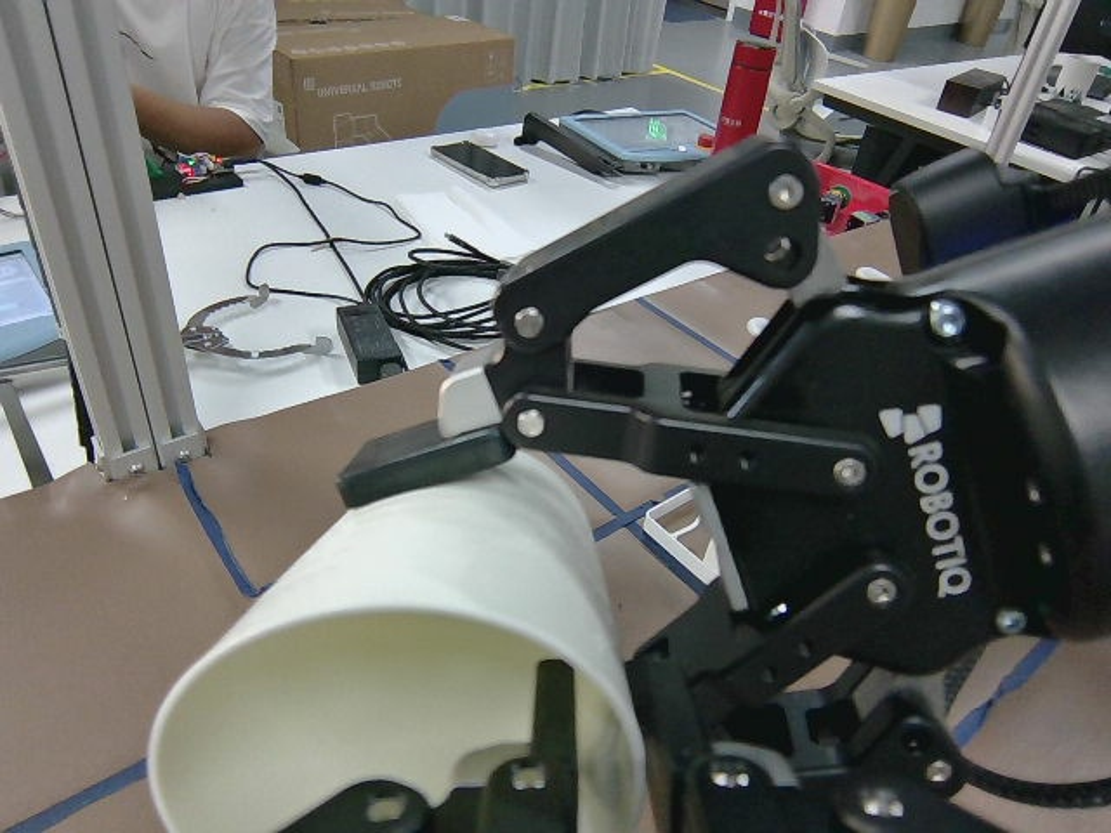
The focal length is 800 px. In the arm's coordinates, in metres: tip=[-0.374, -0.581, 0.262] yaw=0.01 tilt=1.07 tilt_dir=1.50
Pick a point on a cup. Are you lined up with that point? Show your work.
Cup: pixel (384, 660)
Going straight down, the gripper lands: below the image
Offset right in the image ≈ -0.050 m
Offset up in the image ≈ 0.015 m
Image right, in the arm's axes = (cos(yaw), sin(yaw)) = (cos(0.01), sin(0.01)) = (1.000, 0.010)
Image up, in the arm's axes = (-sin(yaw), cos(yaw)) = (-0.010, 1.000)
Move = offset right × image right + offset up × image up = -0.050 × (1.000, 0.010) + 0.015 × (-0.010, 1.000) = (-0.050, 0.014) m
New position = tip + move = (-0.374, -0.581) + (-0.050, 0.014) = (-0.424, -0.567) m
Distance to move = √((-0.050)² + 0.014²) = 0.052 m
Lined up (within 0.02 m)? 0.052 ≥ 0.02, so no
